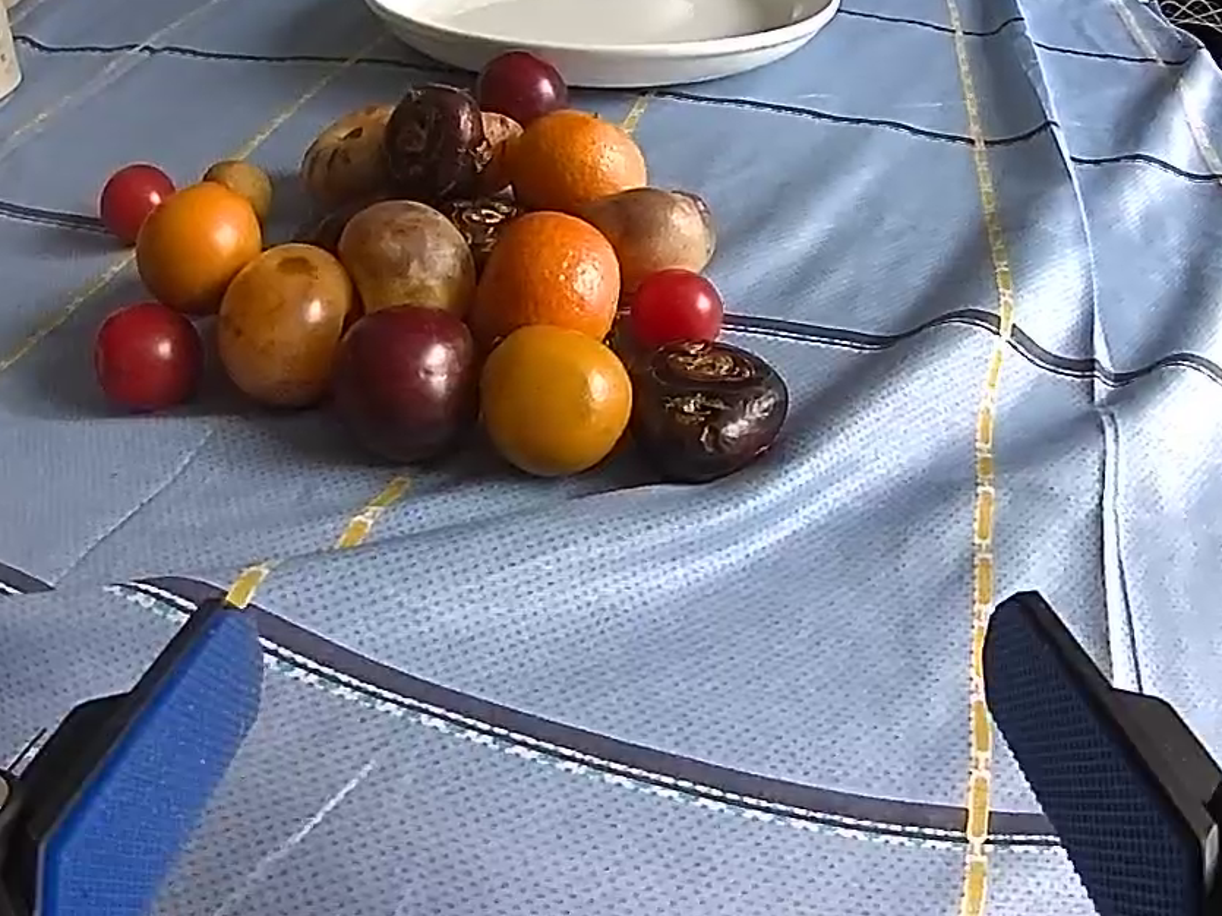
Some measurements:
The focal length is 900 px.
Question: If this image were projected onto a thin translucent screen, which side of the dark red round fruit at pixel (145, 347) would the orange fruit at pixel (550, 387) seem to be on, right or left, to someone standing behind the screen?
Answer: Left.

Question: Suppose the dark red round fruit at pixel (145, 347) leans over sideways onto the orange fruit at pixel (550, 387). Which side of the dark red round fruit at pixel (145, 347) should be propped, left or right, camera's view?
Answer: Right.

